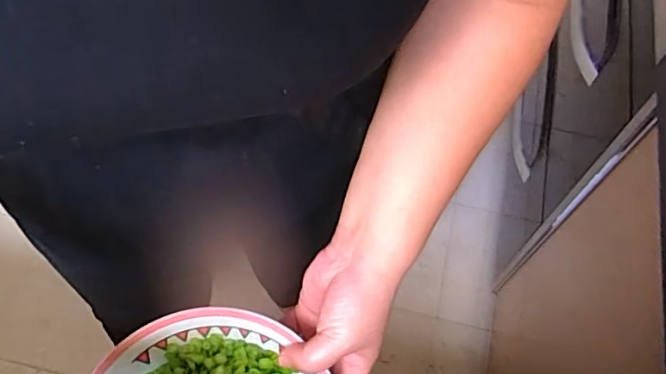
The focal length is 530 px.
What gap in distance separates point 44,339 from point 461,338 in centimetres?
90.2

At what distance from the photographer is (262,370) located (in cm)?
36.6

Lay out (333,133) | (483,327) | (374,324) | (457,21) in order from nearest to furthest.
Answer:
1. (457,21)
2. (374,324)
3. (333,133)
4. (483,327)

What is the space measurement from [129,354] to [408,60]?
0.889 feet

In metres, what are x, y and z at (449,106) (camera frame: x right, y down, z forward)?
(0.071, -0.048, 0.324)

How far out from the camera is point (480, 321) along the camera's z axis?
1.126 meters

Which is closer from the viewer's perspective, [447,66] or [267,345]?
[447,66]

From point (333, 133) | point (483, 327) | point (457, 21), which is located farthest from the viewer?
point (483, 327)

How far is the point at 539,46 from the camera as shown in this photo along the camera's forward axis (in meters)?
0.323

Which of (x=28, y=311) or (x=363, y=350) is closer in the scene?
(x=363, y=350)

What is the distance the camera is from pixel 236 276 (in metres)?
0.459

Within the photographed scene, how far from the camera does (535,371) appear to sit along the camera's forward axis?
1154 millimetres

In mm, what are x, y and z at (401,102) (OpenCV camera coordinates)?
(44, -52, 339)

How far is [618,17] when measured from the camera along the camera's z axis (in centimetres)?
80.2

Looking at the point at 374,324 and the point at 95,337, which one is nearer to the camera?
the point at 374,324

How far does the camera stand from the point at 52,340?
1.159m

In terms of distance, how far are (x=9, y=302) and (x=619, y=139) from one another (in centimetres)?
123.9

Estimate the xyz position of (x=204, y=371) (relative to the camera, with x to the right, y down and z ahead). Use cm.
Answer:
(-9.0, 13.1, 36.8)

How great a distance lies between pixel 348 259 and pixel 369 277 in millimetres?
21

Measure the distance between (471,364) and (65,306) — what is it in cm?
90.2

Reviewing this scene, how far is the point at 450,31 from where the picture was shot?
0.320m

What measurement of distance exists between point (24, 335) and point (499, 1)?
47.97 inches

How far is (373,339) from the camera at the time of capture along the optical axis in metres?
0.352
